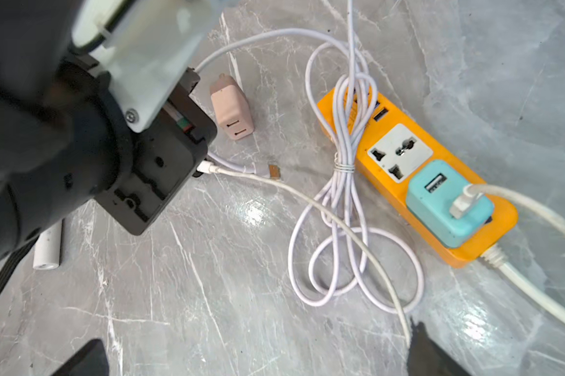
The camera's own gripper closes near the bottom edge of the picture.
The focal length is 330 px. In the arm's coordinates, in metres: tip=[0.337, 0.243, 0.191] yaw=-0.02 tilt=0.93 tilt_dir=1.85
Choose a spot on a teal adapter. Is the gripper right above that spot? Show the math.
Teal adapter: pixel (448, 204)
Going straight down, the gripper lands at: (348, 337)
Offset right in the picture ~ 0.072 m
Offset up in the picture ~ 0.066 m
Picture right, in the arm's axes = (cos(yaw), sin(yaw)) = (cos(-0.02), sin(-0.02)) = (1.000, -0.020)
Picture up, in the arm's axes = (-sin(yaw), cos(yaw)) = (0.020, 1.000)
Move = offset right * picture right + offset up * picture up = 0.072 * (1.000, -0.020) + 0.066 * (0.020, 1.000) = (0.073, 0.065) m
Target = tip + move = (0.337, 0.243) + (0.073, 0.065) = (0.410, 0.308) m
Distance to move = sqrt(0.073**2 + 0.065**2) = 0.098 m
Lined up (within 0.02 m)? 0.098 >= 0.02, so no
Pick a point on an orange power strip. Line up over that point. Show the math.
Orange power strip: pixel (373, 127)
Going straight down, the gripper lands at: (348, 337)
Offset right in the picture ~ 0.037 m
Offset up in the picture ~ 0.144 m
Picture right, in the arm's axes = (cos(yaw), sin(yaw)) = (cos(-0.02), sin(-0.02)) = (1.000, -0.020)
Picture up, in the arm's axes = (-sin(yaw), cos(yaw)) = (0.020, 1.000)
Move = offset right * picture right + offset up * picture up = 0.037 * (1.000, -0.020) + 0.144 * (0.020, 1.000) = (0.040, 0.143) m
Target = tip + move = (0.337, 0.243) + (0.040, 0.143) = (0.377, 0.386) m
Distance to move = sqrt(0.040**2 + 0.143**2) = 0.148 m
Lined up before moving (within 0.02 m)? 0.148 >= 0.02, so no
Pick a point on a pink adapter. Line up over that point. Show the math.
Pink adapter: pixel (231, 115)
Going straight down, the gripper lands at: (348, 337)
Offset right in the picture ~ -0.085 m
Offset up in the picture ~ 0.174 m
Picture right, in the arm's axes = (cos(yaw), sin(yaw)) = (cos(-0.02), sin(-0.02)) = (1.000, -0.020)
Picture up, in the arm's axes = (-sin(yaw), cos(yaw)) = (0.020, 1.000)
Move = offset right * picture right + offset up * picture up = -0.085 * (1.000, -0.020) + 0.174 * (0.020, 1.000) = (-0.082, 0.176) m
Target = tip + move = (0.337, 0.243) + (-0.082, 0.176) = (0.255, 0.419) m
Distance to move = sqrt((-0.082)**2 + 0.176**2) = 0.194 m
Lined up before moving (within 0.02 m)? 0.194 >= 0.02, so no
